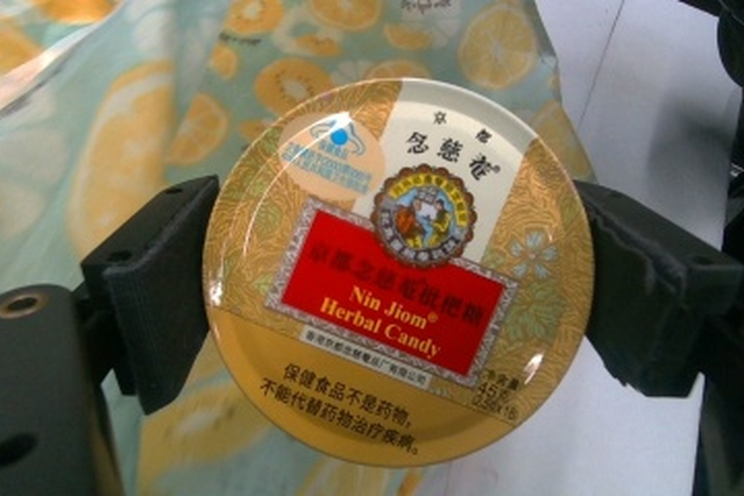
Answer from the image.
**I'm wondering whether the round tin at pixel (397,271) is less wide than 90 millimetres. Answer yes or no.**
Yes.

